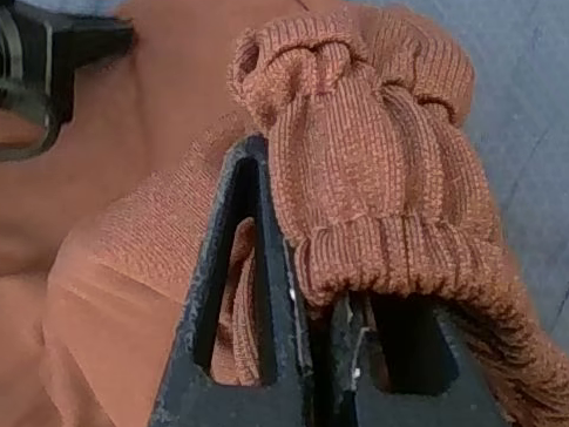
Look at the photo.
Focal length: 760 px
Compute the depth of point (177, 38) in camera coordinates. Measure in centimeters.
42.9 cm
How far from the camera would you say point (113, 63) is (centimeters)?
42.7 cm
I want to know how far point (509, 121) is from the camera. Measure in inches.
15.9 in
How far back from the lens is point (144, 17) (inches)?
17.2 in
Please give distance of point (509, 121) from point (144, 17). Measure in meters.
0.214 m
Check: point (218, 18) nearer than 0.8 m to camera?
yes
